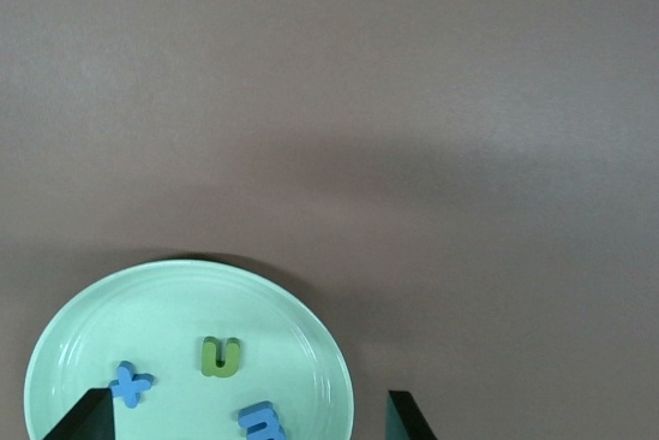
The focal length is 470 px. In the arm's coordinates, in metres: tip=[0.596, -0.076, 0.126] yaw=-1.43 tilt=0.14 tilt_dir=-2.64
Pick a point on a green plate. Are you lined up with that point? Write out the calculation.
Green plate: pixel (310, 344)
Where the gripper would land: (252, 299)
Gap right in the picture ≈ 0.036 m
Gap up in the picture ≈ -0.030 m
Picture right, in the arm's axes = (cos(yaw), sin(yaw)) = (cos(-1.43), sin(-1.43)) = (0.140, -0.990)
Picture up, in the arm's axes = (-sin(yaw), cos(yaw)) = (0.990, 0.140)
Move = gap right × picture right + gap up × picture up = 0.036 × (0.140, -0.990) + (-0.030) × (0.990, 0.140) = (-0.025, -0.040) m
Target = tip + move = (0.596, -0.076) + (-0.025, -0.040) = (0.571, -0.116) m
Length of the move = √((-0.025)² + (-0.040)²) = 0.047 m
Lined up (within 0.02 m)? 0.047 ≥ 0.02, so no
